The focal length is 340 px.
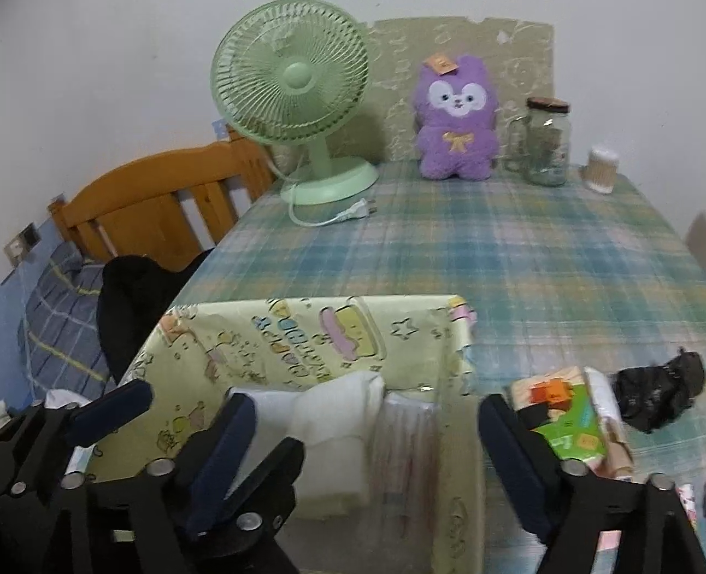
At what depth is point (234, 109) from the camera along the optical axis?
0.381 meters

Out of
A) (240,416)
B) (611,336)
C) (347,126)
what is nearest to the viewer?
(240,416)

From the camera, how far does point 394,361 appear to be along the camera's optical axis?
0.200 metres

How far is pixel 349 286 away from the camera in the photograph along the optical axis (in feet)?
1.151

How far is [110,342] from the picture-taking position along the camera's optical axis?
0.637 meters

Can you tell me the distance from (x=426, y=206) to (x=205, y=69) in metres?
0.538

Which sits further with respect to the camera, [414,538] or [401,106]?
[401,106]

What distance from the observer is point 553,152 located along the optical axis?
42.8 cm

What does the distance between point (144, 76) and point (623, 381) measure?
0.957 metres

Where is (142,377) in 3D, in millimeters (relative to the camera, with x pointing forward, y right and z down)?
(174, -131, 53)

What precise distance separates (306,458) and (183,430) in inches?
3.86

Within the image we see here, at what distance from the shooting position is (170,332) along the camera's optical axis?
203 mm

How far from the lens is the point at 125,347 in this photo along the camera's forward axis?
2.060 ft

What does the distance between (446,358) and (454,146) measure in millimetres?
409

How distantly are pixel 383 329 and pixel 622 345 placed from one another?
0.226 metres

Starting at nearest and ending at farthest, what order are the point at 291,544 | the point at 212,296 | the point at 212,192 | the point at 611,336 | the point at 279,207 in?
the point at 291,544 < the point at 611,336 < the point at 212,296 < the point at 279,207 < the point at 212,192

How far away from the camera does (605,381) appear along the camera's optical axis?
18.2 centimetres

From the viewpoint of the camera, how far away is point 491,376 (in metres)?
0.237

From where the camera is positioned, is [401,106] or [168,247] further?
[168,247]

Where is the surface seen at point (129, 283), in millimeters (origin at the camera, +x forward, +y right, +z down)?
(682, -539, -16)

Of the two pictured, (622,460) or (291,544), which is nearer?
(622,460)

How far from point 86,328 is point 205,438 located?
89.7cm

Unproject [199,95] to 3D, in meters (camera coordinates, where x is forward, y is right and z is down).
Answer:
(0.581, -0.328, -0.411)
